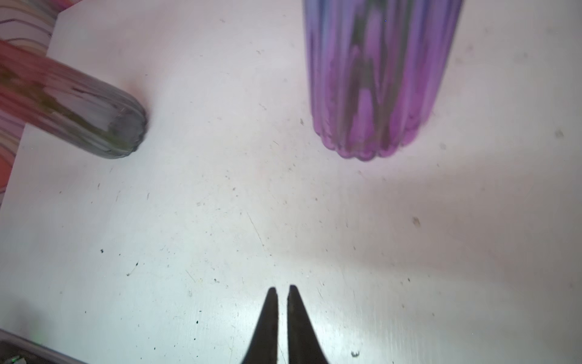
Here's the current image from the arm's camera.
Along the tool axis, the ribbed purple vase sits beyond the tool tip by 2.1 inches.
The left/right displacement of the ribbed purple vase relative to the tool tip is 2.0 inches to the right.
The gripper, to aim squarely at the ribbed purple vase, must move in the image up.
